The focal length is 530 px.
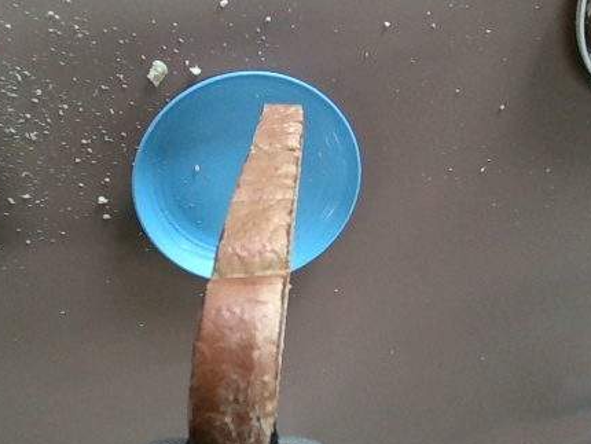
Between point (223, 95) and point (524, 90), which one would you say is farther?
point (524, 90)

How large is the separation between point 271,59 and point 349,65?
0.068 meters

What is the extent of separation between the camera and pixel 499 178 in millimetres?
546

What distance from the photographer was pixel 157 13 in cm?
39.6

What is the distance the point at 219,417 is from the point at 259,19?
1.201 ft

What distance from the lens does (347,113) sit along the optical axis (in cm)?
47.3

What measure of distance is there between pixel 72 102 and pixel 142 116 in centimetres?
5.5

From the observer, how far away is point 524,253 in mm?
603

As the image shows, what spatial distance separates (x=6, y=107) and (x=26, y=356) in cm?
24.9

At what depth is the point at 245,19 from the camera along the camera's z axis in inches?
16.31

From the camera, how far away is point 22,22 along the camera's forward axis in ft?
1.234

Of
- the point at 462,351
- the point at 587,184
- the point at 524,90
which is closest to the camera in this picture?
the point at 524,90

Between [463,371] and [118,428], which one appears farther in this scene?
[463,371]

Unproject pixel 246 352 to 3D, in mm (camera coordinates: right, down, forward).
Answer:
(-10, 27, 109)

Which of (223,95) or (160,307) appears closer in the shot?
(223,95)

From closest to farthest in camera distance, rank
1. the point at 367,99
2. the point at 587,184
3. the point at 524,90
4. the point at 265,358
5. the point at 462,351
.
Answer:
the point at 265,358 < the point at 367,99 < the point at 524,90 < the point at 587,184 < the point at 462,351

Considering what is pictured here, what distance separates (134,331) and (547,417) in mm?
584

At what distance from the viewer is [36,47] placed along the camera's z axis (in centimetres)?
38.6

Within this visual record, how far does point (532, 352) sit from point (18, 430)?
23.98 inches

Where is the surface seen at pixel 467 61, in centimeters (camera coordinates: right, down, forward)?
(15.3, -14.3, 47.8)

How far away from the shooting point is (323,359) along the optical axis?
0.606 meters

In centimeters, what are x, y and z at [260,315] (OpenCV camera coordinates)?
(-0.7, 2.0, 11.2)

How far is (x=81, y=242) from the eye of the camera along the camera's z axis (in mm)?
468
